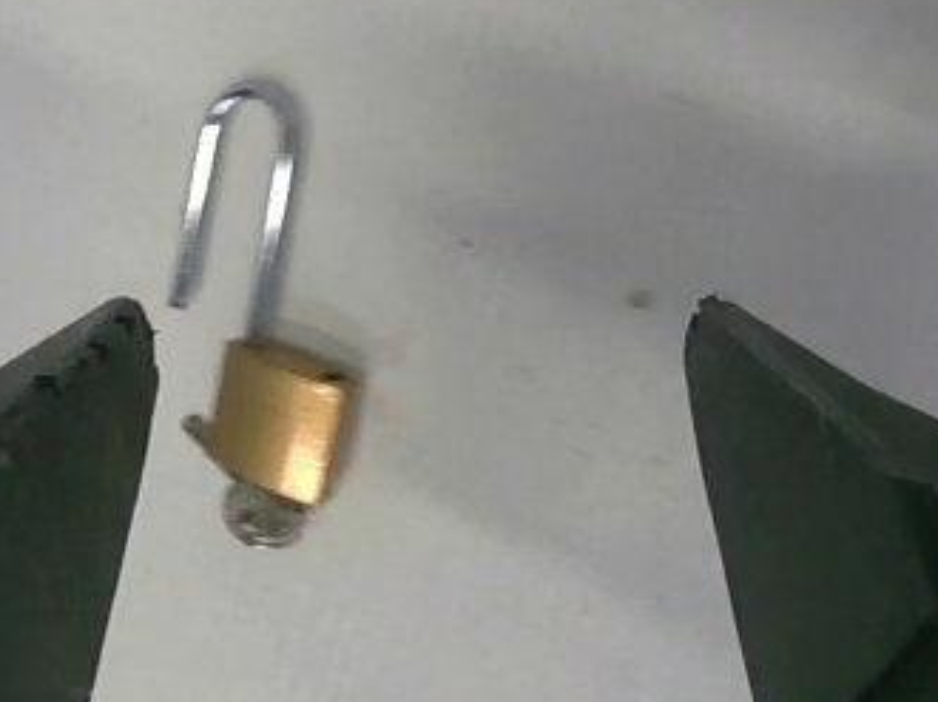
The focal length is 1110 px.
Question: Poking the brass padlock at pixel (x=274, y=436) so it moves away from the image's vertical centre line: right or left side?
Answer: right

Question: Which half of the photo would you search to find the brass padlock, left or right?
Answer: left

